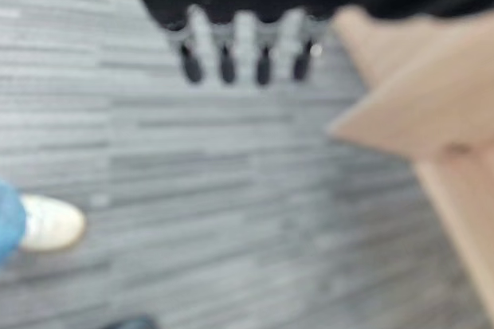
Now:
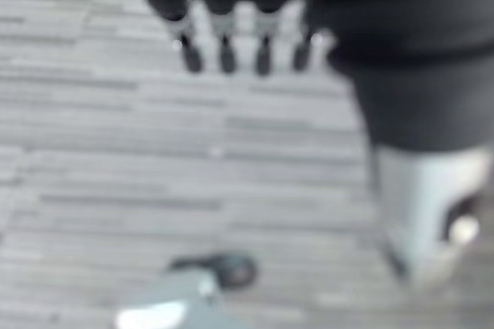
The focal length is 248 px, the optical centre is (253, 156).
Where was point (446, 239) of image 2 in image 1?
moved
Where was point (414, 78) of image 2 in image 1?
moved
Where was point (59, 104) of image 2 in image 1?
[84, 92]
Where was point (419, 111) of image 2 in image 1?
moved
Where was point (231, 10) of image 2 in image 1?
on the gripper
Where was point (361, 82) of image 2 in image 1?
moved
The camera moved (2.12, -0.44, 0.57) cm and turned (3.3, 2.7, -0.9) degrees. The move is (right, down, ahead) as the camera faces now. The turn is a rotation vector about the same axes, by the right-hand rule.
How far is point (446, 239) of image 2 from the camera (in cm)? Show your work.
Match in image 1: it moved, so can't triangulate
Estimated depth ≈ 11.0 cm
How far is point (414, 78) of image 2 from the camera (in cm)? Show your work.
Match in image 1: it moved, so can't triangulate
Estimated depth ≈ 9.6 cm
